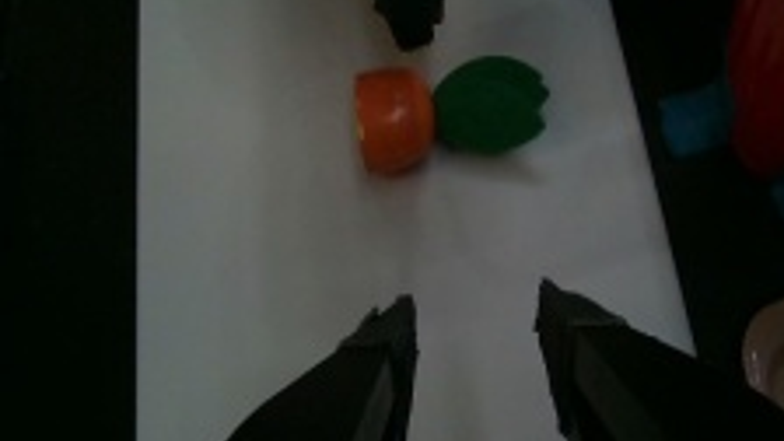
What depth does the camera see the carrot near [397, 117] at? Answer in cm. Number only. Answer: 26.3
Judging by the image, how wide do you think the carrot near [397, 117] is? Answer in cm. Number only. Answer: 3.5
